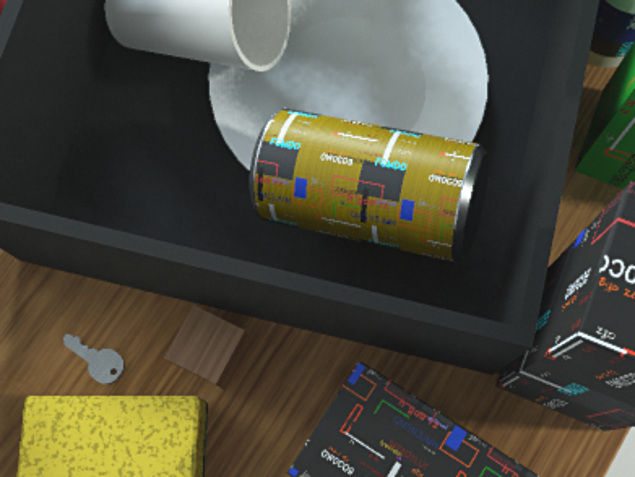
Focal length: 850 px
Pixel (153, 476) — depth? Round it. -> Roughly 0.47 m.
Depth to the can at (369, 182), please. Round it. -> Around 0.45 m.
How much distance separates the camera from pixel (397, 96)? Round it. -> Around 0.56 m.
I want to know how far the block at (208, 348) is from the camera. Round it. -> Approximately 0.49 m.
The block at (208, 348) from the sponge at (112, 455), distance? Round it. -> Roughly 0.08 m in a straight line.
